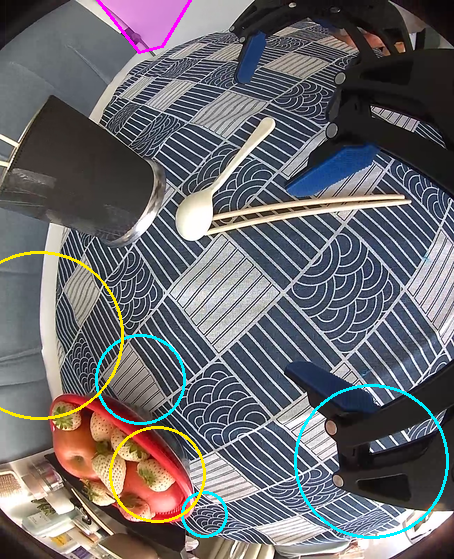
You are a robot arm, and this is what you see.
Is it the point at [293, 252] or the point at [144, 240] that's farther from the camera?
point at [144, 240]
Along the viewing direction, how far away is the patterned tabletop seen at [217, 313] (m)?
0.178
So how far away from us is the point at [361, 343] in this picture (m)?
0.136
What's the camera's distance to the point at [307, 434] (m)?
0.140
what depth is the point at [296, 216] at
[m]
0.161
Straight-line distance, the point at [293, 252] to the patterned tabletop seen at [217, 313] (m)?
0.080
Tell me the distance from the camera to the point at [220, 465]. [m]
0.161
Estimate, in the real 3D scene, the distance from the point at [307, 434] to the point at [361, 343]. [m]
0.090
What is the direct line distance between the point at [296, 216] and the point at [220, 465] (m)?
0.250
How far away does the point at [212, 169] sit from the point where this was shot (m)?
0.194
